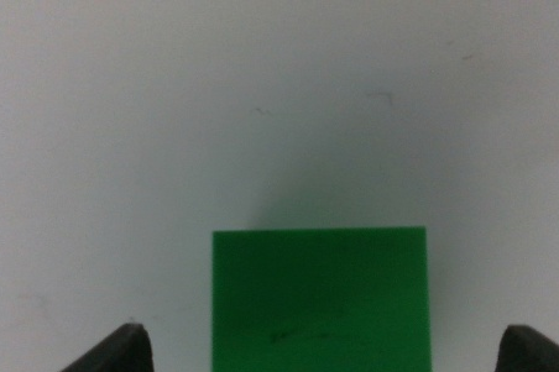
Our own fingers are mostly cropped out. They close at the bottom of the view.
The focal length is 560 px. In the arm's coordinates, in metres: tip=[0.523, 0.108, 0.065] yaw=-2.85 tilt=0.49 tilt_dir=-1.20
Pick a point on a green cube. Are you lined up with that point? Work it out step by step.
Green cube: pixel (322, 334)
Spot straight below the gripper: (322, 364)
Offset right in the image: about 0.000 m
Offset up in the image: about 0.006 m
Image right, in the arm's axes = (cos(yaw), sin(yaw)) = (cos(-2.85), sin(-2.85)) = (-0.958, -0.287)
Image up, in the arm's axes = (-sin(yaw), cos(yaw)) = (0.287, -0.958)
Move = offset right * image right + offset up * image up = 0.000 * (-0.958, -0.287) + 0.006 * (0.287, -0.958) = (0.002, -0.006) m
Target = tip + move = (0.523, 0.108) + (0.002, -0.006) = (0.525, 0.102) m
Distance to move = sqrt(0.002^2 + (-0.006)^2) = 0.006 m
Lined up (within 0.02 m)? 0.006 < 0.02, so yes
